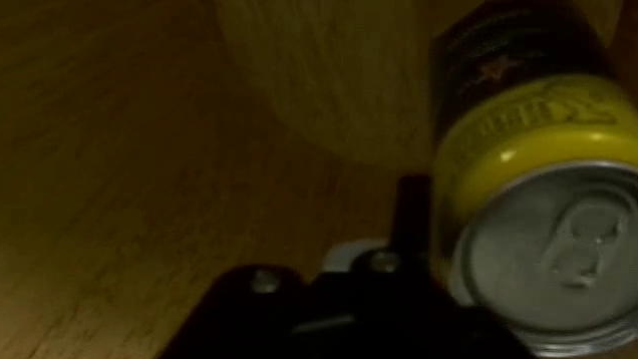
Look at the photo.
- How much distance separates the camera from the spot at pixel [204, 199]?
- The depth is 10.6 in.
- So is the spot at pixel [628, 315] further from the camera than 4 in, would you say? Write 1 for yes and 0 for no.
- 1
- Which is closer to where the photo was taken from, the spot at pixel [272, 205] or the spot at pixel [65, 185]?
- That's the spot at pixel [65, 185].
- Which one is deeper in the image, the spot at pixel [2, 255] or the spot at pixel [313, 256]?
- Looks like the spot at pixel [313, 256].
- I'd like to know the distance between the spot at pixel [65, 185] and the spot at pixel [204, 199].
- It comes to 2.0 in.
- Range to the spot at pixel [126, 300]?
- 9.5 in, roughly.
